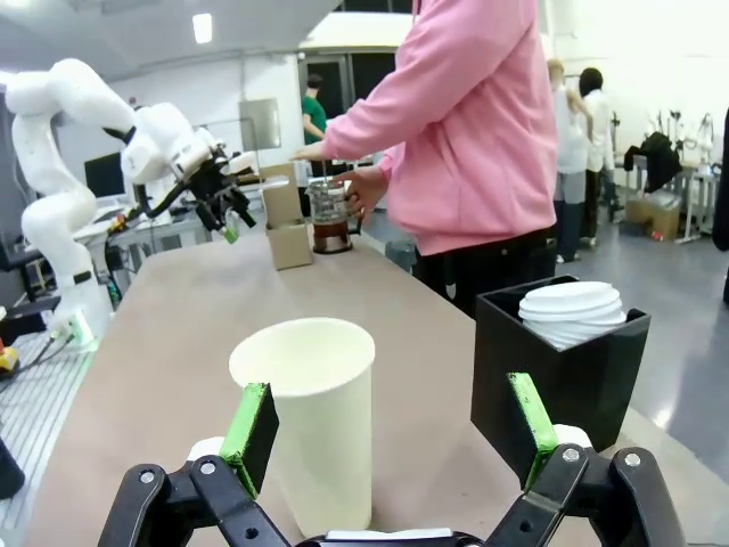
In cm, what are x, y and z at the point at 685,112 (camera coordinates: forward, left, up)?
(439.0, -471.0, 249.8)

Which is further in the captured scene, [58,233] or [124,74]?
[124,74]

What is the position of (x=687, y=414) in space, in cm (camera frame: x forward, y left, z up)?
(140.2, -146.6, -59.9)

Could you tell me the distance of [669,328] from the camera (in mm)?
2079

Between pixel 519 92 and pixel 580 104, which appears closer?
pixel 519 92

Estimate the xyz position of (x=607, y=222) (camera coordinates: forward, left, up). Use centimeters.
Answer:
(429.2, -287.5, 70.3)

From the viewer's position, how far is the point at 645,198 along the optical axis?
3776 mm

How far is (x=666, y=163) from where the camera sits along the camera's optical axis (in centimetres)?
333.3

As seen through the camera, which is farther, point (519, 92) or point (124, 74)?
point (124, 74)

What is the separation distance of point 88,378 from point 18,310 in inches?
86.35

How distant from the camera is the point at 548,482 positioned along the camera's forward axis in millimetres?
80

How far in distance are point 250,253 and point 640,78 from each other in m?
6.889

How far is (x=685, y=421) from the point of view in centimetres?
137.0

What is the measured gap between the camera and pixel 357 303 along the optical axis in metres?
0.699

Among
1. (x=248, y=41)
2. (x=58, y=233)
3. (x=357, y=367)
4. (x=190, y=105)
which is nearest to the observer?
(x=357, y=367)

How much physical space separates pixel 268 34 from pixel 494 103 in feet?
17.926

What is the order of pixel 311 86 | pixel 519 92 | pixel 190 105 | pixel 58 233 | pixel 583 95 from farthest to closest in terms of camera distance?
pixel 190 105, pixel 311 86, pixel 583 95, pixel 58 233, pixel 519 92

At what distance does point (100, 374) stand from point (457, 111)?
739mm

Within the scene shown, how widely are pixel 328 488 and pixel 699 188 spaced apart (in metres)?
5.113

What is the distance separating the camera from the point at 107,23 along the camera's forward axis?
2.946 metres

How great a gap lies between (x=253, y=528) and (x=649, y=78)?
23.834 feet

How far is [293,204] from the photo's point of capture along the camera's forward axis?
0.955 m

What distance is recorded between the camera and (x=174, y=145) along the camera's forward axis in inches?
29.69
